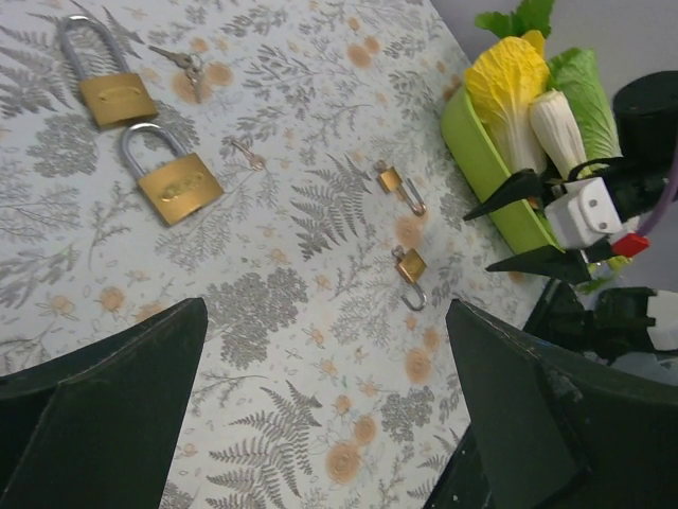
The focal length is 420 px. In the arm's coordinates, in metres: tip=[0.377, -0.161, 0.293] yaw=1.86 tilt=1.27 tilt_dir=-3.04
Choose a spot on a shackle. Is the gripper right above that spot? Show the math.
Shackle: pixel (159, 132)
Going straight down, the gripper lands at: (177, 365)
Error right in the image ≈ -0.048 m
Error up in the image ≈ 0.220 m
Image right, in the arm's axes = (cos(yaw), sin(yaw)) = (cos(1.86), sin(1.86)) = (-0.285, 0.958)
Image up, in the arm's axes = (-sin(yaw), cos(yaw)) = (-0.958, -0.285)
Move = error right · image right + error up · image up = -0.048 · (-0.285, 0.958) + 0.220 · (-0.958, -0.285) = (-0.197, -0.109) m
Goal = tip + move = (0.377, -0.161) + (-0.197, -0.109) = (0.180, -0.270) m
Distance to move = √((-0.197)² + (-0.109)²) = 0.225 m
Lined up (within 0.02 m)? 0.225 ≥ 0.02, so no
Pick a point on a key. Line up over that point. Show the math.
Key: pixel (257, 163)
Going straight down, the gripper lands at: (177, 365)
Error right in the image ≈ 0.057 m
Error up in the image ≈ 0.221 m
Image right, in the arm's axes = (cos(yaw), sin(yaw)) = (cos(1.86), sin(1.86)) = (-0.285, 0.958)
Image up, in the arm's axes = (-sin(yaw), cos(yaw)) = (-0.958, -0.285)
Move = error right · image right + error up · image up = 0.057 · (-0.285, 0.958) + 0.221 · (-0.958, -0.285) = (-0.228, -0.008) m
Goal = tip + move = (0.377, -0.161) + (-0.228, -0.008) = (0.149, -0.169) m
Distance to move = √((-0.228)² + (-0.008)²) = 0.228 m
Lined up before moving (within 0.02 m)? 0.228 ≥ 0.02, so no
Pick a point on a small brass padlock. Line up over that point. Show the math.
Small brass padlock: pixel (410, 267)
Going straight down, the gripper lands at: (177, 365)
Error right in the image ≈ 0.267 m
Error up in the image ≈ 0.133 m
Image right, in the arm's axes = (cos(yaw), sin(yaw)) = (cos(1.86), sin(1.86)) = (-0.285, 0.958)
Image up, in the arm's axes = (-sin(yaw), cos(yaw)) = (-0.958, -0.285)
Move = error right · image right + error up · image up = 0.267 · (-0.285, 0.958) + 0.133 · (-0.958, -0.285) = (-0.204, 0.218) m
Goal = tip + move = (0.377, -0.161) + (-0.204, 0.218) = (0.173, 0.057) m
Distance to move = √((-0.204)² + 0.218²) = 0.299 m
Lined up before moving (within 0.02 m)? 0.299 ≥ 0.02, so no
